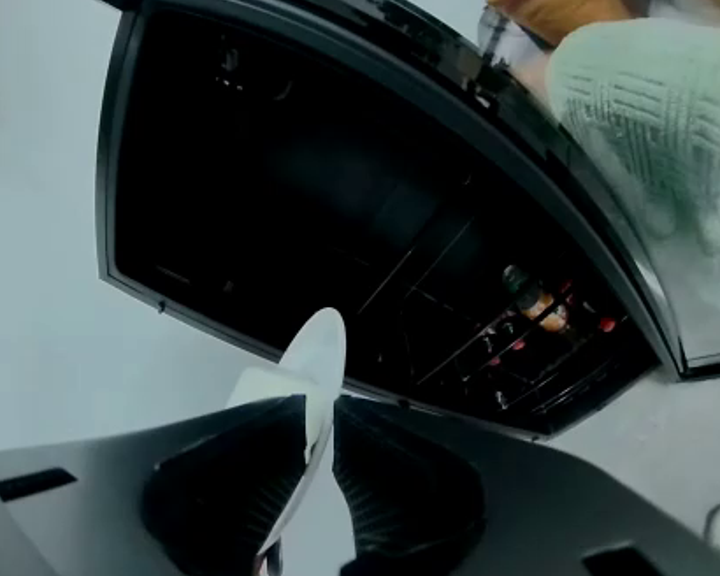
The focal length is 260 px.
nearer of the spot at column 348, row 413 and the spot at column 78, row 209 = the spot at column 348, row 413
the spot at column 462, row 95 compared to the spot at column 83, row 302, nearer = the spot at column 462, row 95
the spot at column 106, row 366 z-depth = 430 millimetres
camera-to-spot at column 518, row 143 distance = 130 millimetres
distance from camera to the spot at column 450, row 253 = 572 millimetres
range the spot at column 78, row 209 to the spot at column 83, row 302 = 265 millimetres
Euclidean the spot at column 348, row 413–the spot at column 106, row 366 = 676 millimetres
